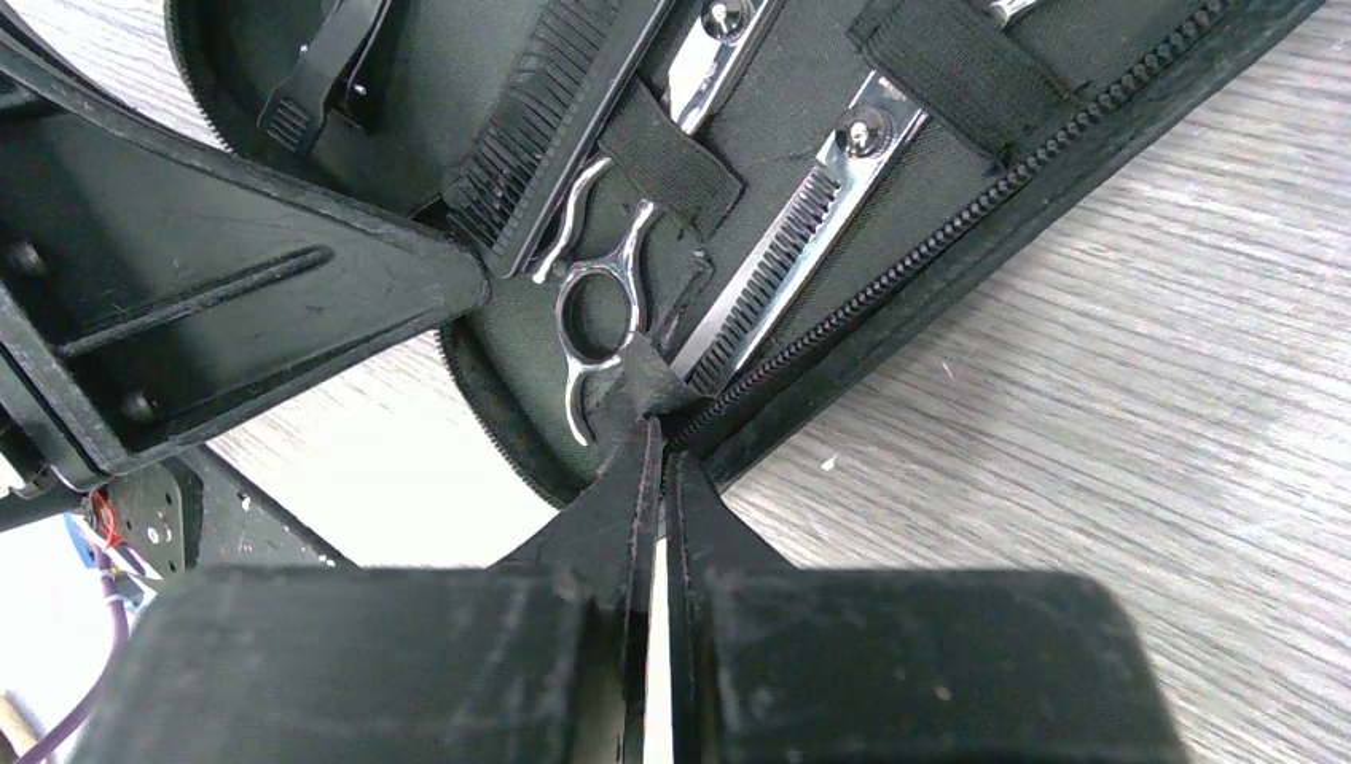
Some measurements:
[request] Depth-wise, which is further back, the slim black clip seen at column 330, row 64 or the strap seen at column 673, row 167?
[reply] The slim black clip
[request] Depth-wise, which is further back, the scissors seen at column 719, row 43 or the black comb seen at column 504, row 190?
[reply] The black comb
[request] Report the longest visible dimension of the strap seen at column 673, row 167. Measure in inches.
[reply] 1.3 in
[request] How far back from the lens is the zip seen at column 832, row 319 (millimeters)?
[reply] 136 mm
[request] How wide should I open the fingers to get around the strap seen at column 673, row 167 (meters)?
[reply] 0.016 m
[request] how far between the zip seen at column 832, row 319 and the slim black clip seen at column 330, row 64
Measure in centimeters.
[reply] 14.4 cm
